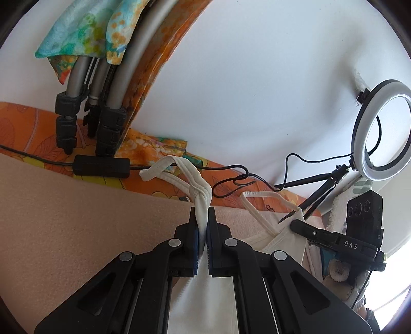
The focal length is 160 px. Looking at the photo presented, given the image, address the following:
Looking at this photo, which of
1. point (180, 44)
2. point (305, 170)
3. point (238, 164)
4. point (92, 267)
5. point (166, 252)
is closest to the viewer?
point (166, 252)

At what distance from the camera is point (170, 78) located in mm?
159

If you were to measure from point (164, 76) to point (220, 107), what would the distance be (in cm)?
8.6

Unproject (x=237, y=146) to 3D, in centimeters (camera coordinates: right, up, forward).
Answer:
(6.1, 4.1, 26.8)

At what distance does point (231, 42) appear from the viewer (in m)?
0.129

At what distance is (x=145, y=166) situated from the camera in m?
0.182

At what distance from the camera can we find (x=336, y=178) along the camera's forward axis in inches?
10.01

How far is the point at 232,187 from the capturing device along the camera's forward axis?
0.271m

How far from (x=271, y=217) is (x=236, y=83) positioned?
25.3 centimetres

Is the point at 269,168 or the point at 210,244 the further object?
the point at 269,168

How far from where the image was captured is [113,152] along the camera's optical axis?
0.512ft

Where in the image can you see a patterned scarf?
(84, 28)

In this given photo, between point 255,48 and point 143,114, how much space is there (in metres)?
0.165

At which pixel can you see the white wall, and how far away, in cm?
(257, 77), 16.8 cm

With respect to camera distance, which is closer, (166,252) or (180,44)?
(166,252)

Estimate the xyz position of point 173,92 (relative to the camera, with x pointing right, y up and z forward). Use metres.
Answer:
(-0.036, 0.095, 0.174)

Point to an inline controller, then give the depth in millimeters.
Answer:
[101,167], 144 millimeters

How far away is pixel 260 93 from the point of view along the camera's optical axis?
187 mm

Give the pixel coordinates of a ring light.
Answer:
(380,134)

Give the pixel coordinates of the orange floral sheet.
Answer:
[25, 123]

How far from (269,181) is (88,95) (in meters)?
0.407

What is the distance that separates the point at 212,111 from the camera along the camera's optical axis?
0.205 meters
